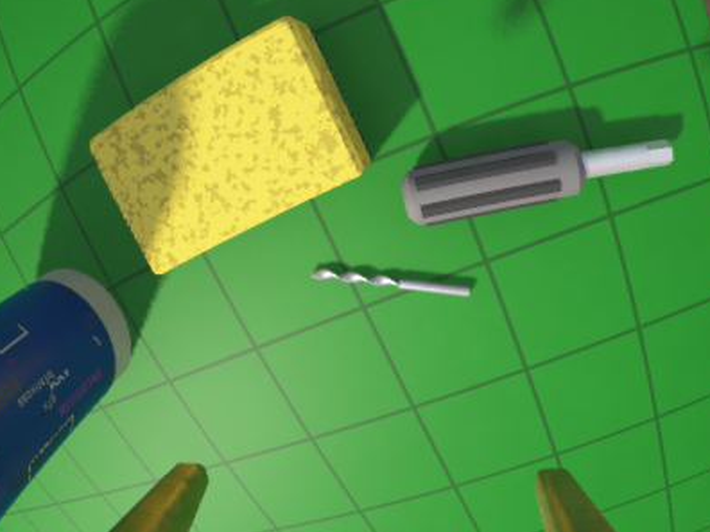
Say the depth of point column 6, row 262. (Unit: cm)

22.7 centimetres

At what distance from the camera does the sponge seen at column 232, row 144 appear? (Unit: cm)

16.3 centimetres

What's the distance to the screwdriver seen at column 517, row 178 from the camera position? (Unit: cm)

16.2 centimetres

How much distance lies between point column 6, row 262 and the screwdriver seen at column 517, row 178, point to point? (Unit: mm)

242 millimetres

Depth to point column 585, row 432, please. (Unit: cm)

21.4 centimetres

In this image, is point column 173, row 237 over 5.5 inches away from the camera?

yes

